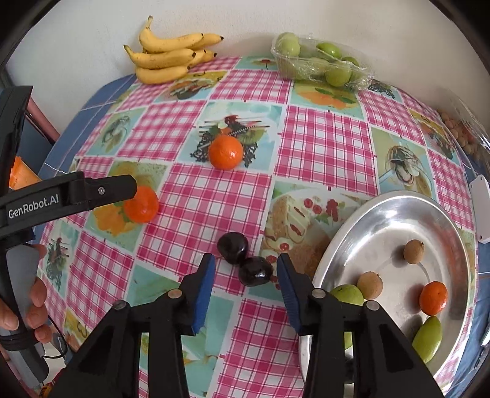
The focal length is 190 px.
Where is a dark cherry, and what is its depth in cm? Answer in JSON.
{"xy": [233, 243], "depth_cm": 15.2}
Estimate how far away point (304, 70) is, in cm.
22.8
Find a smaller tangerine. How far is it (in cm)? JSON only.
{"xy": [140, 209], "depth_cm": 16.8}
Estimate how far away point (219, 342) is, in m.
0.138
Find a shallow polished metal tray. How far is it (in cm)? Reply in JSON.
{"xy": [371, 239], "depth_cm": 15.3}
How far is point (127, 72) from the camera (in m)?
0.402
